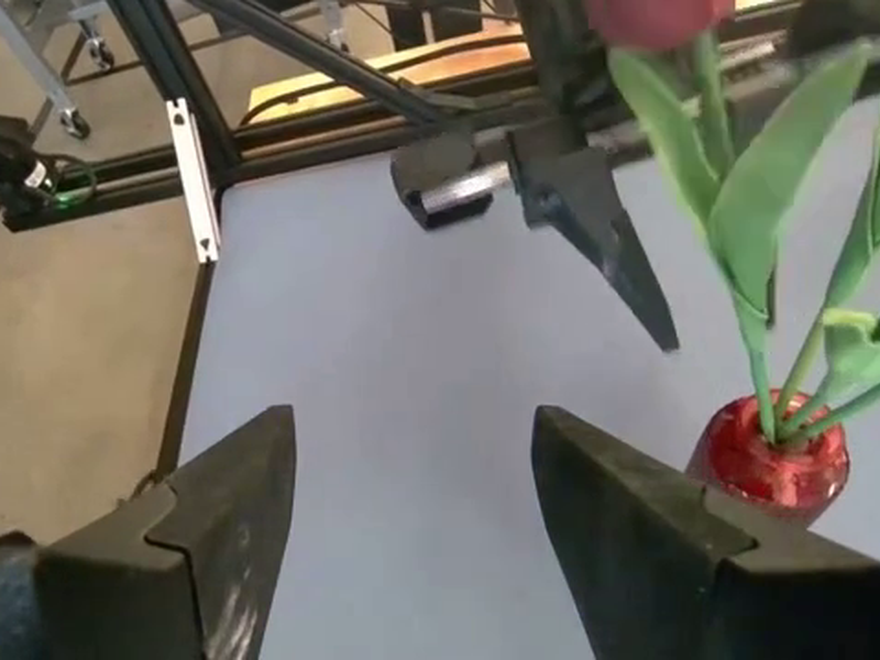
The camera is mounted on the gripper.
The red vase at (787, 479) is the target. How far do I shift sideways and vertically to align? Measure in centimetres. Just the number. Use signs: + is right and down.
(+15, +8)
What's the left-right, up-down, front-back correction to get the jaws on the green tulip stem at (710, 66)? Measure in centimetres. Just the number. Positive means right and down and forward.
(+10, -7, +12)
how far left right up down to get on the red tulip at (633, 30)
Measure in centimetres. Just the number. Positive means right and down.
(+8, -8)
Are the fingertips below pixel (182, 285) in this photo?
yes
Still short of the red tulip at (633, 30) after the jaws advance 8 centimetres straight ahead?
yes
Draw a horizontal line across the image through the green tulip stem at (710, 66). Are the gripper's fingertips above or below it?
below
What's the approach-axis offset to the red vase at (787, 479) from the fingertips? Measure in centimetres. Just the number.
10
